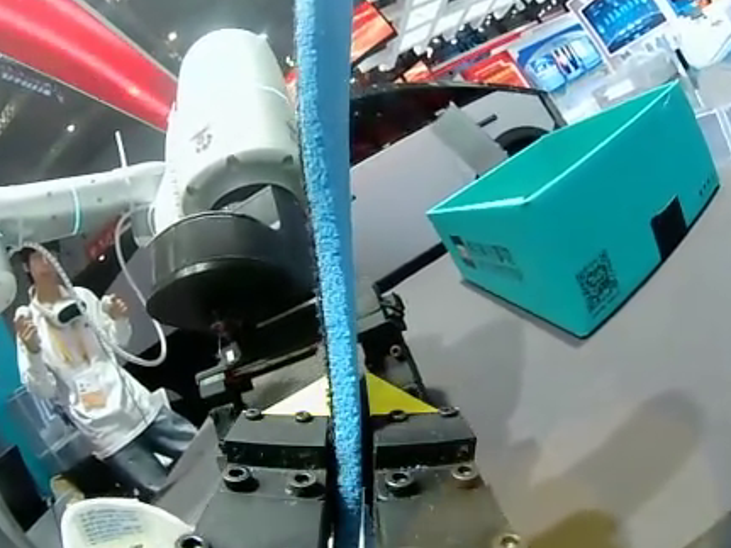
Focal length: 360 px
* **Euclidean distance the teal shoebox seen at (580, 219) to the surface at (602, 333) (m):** 0.104
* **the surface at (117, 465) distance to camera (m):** 1.025
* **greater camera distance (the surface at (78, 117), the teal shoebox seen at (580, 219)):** surface at (78, 117)
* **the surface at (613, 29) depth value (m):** 4.195
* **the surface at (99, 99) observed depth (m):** 4.044
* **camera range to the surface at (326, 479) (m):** 0.071
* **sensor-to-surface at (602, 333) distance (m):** 0.269
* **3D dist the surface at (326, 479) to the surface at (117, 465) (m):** 1.536
